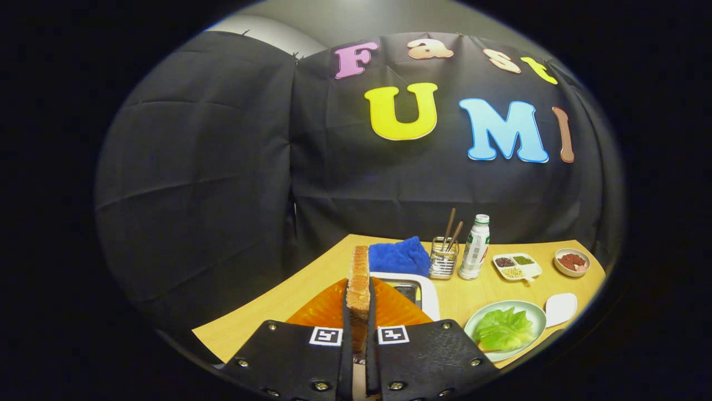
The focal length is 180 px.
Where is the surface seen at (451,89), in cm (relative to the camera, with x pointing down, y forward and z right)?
(-56.5, 53.1, 37.5)

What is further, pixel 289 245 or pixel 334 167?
pixel 289 245

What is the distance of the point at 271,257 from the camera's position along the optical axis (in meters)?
0.878

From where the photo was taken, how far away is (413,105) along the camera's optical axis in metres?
0.622

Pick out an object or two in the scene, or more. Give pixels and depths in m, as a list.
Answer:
- bread slice (359,284): 0.116 m
- orange plate (328,312): 0.089 m

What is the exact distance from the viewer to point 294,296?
0.382 meters

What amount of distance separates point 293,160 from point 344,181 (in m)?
0.349

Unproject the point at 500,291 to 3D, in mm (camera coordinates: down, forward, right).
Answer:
(255, 325, 369)

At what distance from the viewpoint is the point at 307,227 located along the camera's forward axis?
3.313 ft

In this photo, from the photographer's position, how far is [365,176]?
0.786 meters

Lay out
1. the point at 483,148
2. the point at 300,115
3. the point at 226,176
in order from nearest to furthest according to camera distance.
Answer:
the point at 483,148 < the point at 226,176 < the point at 300,115

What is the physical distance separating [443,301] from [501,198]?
499mm

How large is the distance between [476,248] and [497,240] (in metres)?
0.346

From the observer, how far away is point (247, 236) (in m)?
0.732

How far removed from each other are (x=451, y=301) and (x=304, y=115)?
1087 millimetres

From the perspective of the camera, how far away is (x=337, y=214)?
0.897 m

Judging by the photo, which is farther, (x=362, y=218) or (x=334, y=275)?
(x=362, y=218)

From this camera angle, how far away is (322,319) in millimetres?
80
